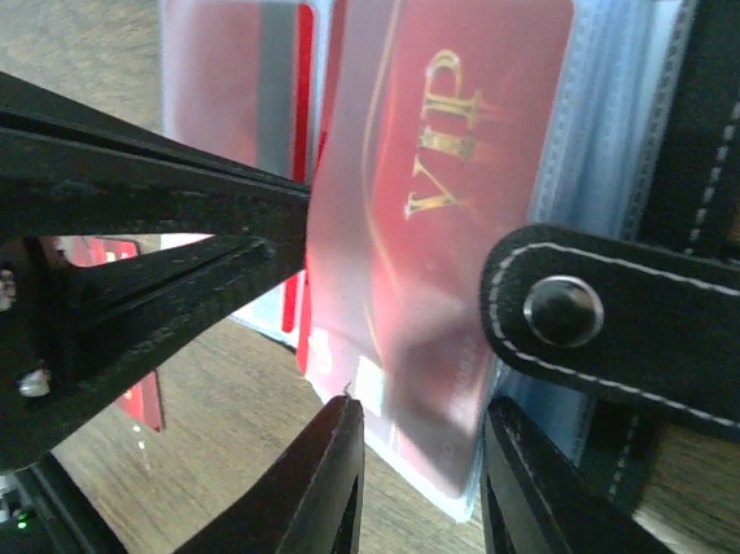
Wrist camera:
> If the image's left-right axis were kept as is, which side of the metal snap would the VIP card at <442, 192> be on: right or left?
left
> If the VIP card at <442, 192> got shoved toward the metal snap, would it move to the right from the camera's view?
yes
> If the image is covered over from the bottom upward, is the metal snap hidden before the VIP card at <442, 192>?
yes
